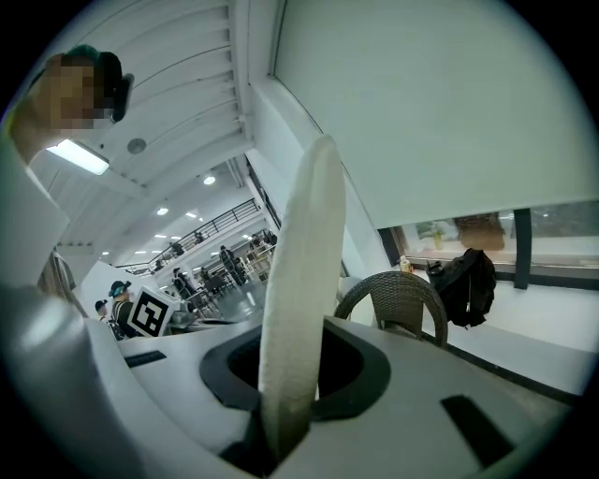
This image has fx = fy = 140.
(1) Range to point column 196, row 174, in cm?
Solution: Approximately 185.5 cm.
(2) Say the depth of the cushion located at column 301, row 281. [cm]
Solution: Approximately 7.7 cm.
(3) Calculate the distance from point column 370, row 146 to the cushion located at column 301, row 281. [cm]
Solution: Approximately 96.9 cm.
(4) Please tell me the depth of point column 419, row 241 as seen from the camera. [cm]
Solution: Approximately 115.4 cm.
(5) Farther one, point column 358, row 297 or point column 236, row 336?
Solution: Point column 358, row 297.
(6) how far away is point column 370, row 146 from the camera in this shot
[cm]
Solution: Approximately 69.5 cm.
